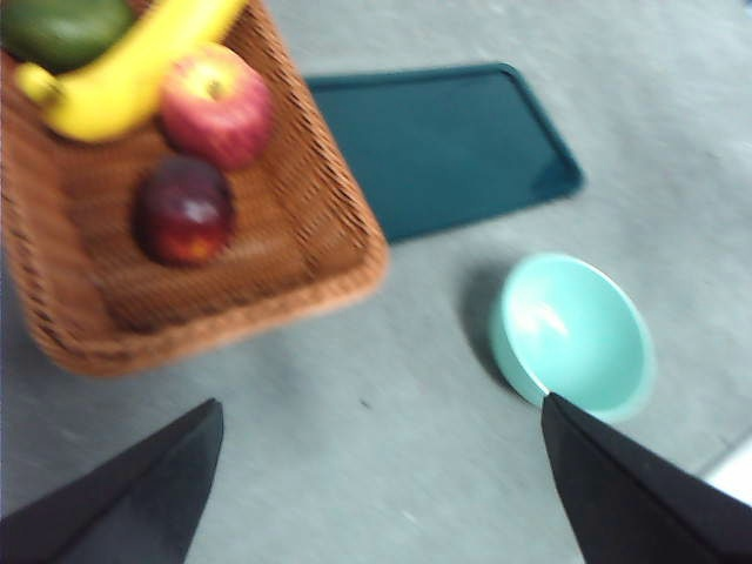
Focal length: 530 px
Operator: Sideways, where's the green fruit located at (60, 25) compared to the fingertips? Answer in a sentence.
Robot: The lateral move that lines the hand up with the green fruit located at (60, 25) is 20.3 centimeters to the left.
Operator: Looking at this frame, how far are the fingertips from the wicker basket located at (341, 223)? Reply in plain English.
Robot: Distance from the fingertips to the wicker basket located at (341, 223): 24.4 centimeters.
Operator: Fingertips: closer than 49 centimeters to the red apple located at (216, 106)? Yes or no?
Robot: Yes.
Operator: Forward gap along the gripper's pointing direction between gripper tips and the green fruit located at (60, 25)? Answer in a sentence.
Robot: Projected onto the approach axis, the distance from the fingertips to the green fruit located at (60, 25) comes to 26.3 centimeters.
